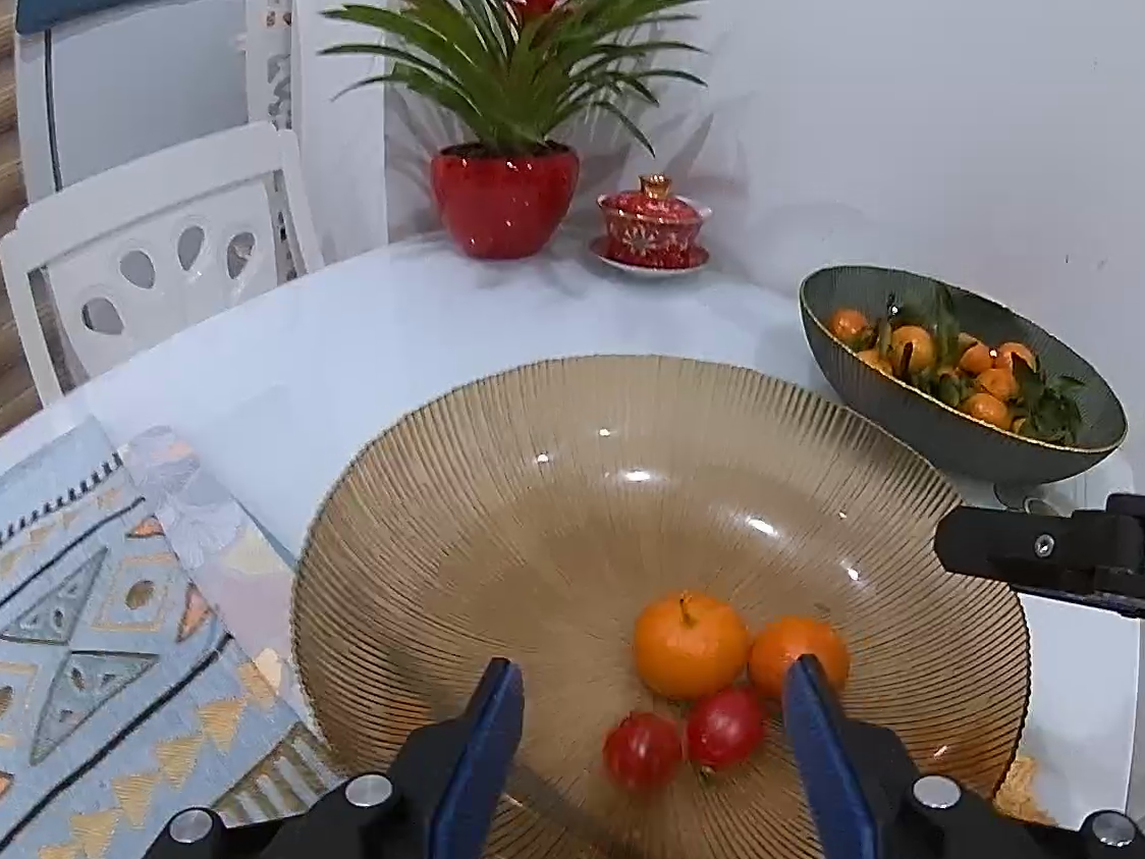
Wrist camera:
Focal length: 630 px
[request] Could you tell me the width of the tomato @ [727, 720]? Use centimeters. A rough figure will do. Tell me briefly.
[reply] About 3 cm.
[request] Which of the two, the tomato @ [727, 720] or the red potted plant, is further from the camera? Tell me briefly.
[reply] The red potted plant lies farther out.
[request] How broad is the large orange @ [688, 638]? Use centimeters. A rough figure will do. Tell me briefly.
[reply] Somewhere near 4 cm.
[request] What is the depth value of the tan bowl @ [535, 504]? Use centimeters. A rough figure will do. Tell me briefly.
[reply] I'd say 29 cm.
